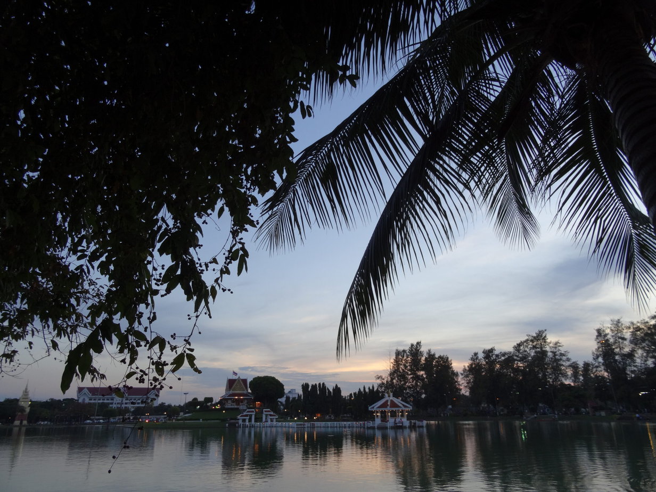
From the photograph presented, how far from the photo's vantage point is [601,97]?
340cm

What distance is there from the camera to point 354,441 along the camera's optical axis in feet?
90.7

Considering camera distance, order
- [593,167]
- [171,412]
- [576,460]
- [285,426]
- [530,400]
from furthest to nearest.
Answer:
1. [171,412]
2. [530,400]
3. [285,426]
4. [576,460]
5. [593,167]

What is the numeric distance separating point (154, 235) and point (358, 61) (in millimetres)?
1812

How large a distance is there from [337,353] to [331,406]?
5788cm

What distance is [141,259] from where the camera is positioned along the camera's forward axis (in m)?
2.17

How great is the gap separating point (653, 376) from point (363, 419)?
31.3 meters

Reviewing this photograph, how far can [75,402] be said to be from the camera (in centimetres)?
7562

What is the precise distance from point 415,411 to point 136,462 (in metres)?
49.5

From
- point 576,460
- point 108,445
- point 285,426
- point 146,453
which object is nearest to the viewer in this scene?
point 576,460

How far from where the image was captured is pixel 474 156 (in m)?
4.09

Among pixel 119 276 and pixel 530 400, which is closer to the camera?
pixel 119 276

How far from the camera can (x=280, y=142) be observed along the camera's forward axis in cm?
232

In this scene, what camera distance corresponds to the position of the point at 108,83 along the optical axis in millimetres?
2117

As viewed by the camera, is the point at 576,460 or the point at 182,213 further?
the point at 576,460

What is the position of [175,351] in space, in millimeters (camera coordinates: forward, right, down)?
(2178, -754, 521)

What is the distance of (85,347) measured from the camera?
4.82 feet

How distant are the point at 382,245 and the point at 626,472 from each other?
14070mm

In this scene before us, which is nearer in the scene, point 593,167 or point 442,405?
point 593,167

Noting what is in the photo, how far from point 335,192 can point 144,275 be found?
96.3 inches

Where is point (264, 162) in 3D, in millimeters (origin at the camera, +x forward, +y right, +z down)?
(2301, -331, -439)

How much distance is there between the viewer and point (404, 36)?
3033mm

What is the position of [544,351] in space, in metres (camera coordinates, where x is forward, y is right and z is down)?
(53.00, 26.18, 12.75)
